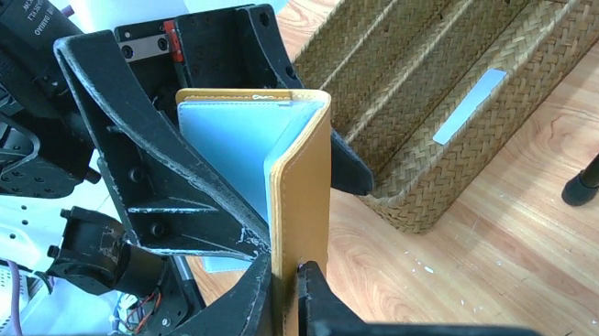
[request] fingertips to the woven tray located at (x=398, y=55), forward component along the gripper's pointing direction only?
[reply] 338 millimeters
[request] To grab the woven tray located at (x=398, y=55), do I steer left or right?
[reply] right
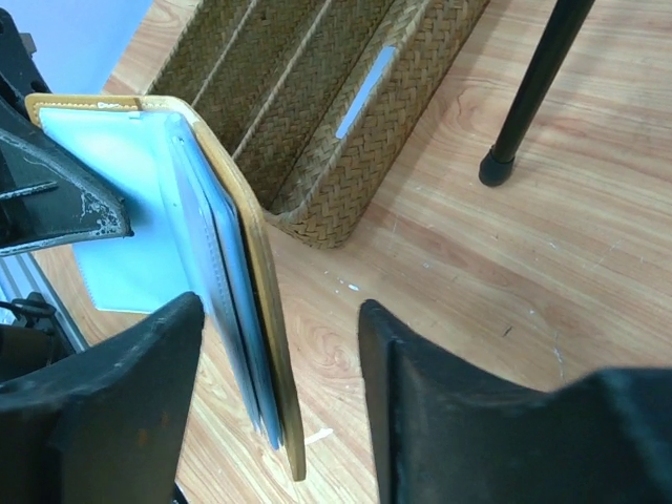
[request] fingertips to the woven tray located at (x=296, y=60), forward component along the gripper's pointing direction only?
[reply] 244 millimeters
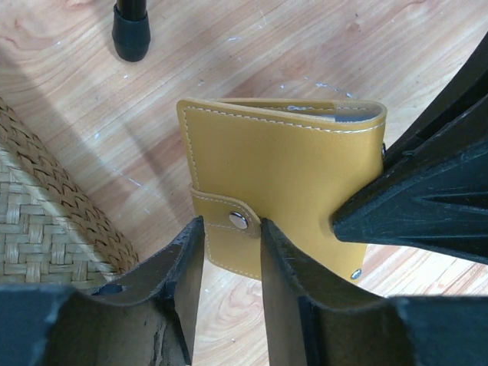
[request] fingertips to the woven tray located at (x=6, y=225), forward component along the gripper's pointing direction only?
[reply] 10 millimeters
